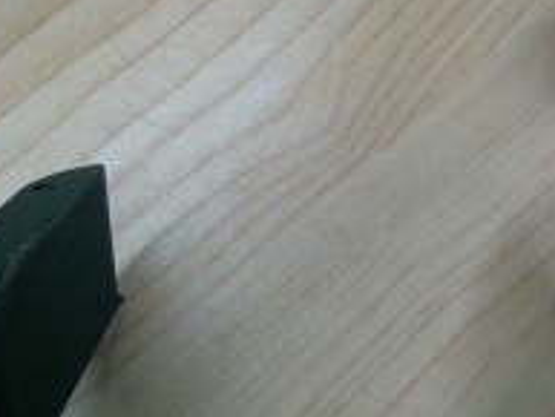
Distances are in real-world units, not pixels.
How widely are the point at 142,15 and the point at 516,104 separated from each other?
78 mm

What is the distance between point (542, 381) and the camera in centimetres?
9.6

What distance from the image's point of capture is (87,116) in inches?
4.74

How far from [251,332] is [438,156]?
4.7 cm

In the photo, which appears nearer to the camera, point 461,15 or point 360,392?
point 360,392

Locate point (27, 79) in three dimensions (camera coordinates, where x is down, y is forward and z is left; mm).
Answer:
(-26, 125, 50)

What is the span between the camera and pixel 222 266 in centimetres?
10.7

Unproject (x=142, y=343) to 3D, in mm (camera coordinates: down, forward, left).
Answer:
(22, 101, 22)

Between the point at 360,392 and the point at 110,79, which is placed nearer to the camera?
the point at 360,392

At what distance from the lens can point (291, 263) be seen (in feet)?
0.349

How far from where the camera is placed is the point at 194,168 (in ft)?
0.377

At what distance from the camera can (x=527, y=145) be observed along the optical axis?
0.115 meters

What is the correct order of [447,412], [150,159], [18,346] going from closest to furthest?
[18,346]
[447,412]
[150,159]

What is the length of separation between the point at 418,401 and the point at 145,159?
0.063m

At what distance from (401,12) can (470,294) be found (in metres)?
0.062

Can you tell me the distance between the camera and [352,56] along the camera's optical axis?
0.125 m

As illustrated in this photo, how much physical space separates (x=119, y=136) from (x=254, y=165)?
26 millimetres

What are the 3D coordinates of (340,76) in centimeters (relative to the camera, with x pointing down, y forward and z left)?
(-2.6, 12.3, -1.3)

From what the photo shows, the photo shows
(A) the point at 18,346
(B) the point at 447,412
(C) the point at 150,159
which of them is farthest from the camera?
(C) the point at 150,159

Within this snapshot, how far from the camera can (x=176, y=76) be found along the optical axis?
0.406ft

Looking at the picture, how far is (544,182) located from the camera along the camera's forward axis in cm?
11.2

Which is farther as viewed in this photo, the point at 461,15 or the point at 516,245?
the point at 461,15
